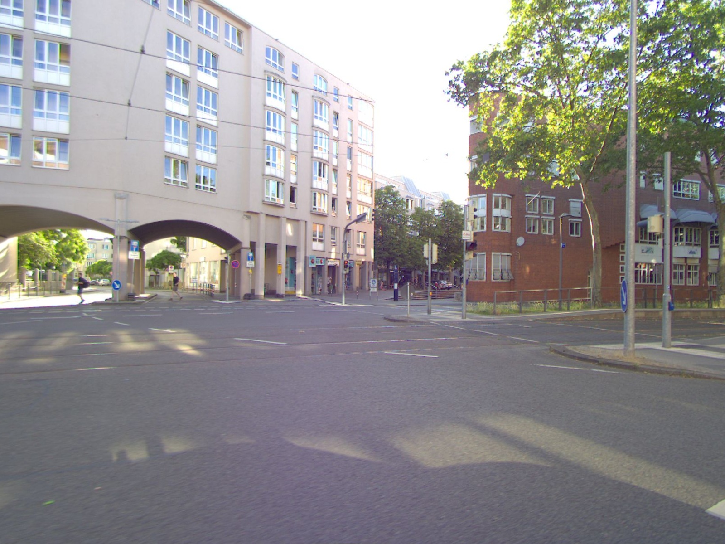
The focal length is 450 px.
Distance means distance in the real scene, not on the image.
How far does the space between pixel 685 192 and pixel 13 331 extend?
57470 millimetres

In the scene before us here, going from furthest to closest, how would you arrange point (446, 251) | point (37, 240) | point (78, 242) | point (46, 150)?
point (446, 251) > point (78, 242) > point (37, 240) > point (46, 150)

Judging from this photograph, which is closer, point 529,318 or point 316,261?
point 529,318

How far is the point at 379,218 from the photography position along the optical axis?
191ft

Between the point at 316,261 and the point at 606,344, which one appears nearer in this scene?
the point at 606,344

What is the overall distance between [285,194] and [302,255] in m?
5.38

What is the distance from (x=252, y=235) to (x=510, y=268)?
22.3 meters

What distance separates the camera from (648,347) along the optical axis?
9.91 m

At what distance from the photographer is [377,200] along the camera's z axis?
5983cm

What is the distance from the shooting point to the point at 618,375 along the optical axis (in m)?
6.97

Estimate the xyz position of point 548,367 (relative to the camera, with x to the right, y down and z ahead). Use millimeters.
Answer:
(3052, 1501, 7391)

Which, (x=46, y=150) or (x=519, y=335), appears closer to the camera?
(x=519, y=335)

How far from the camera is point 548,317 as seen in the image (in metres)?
18.3

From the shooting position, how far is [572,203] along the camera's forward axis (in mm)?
42134

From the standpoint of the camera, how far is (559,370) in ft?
23.9

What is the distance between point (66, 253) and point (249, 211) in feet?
111

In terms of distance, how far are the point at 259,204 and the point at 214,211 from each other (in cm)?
407

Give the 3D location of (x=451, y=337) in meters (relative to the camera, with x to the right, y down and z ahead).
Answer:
(2.23, 1.58, 11.31)

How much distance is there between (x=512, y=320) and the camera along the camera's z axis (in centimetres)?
1661

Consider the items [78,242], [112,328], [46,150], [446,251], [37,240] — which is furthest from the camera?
[446,251]

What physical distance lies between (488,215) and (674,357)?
31.5 metres

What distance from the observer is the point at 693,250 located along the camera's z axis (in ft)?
156

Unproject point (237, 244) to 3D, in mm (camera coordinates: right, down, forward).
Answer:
(-10187, -2184, 36100)
